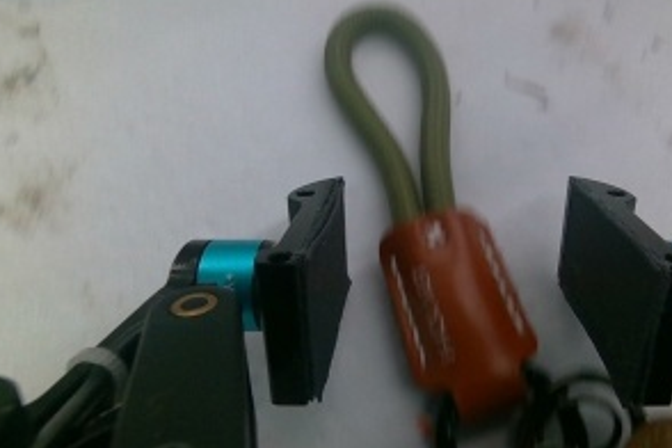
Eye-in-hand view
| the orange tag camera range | 10.0 cm |
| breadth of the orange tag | 2.5 cm |
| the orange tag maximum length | 4.2 cm |
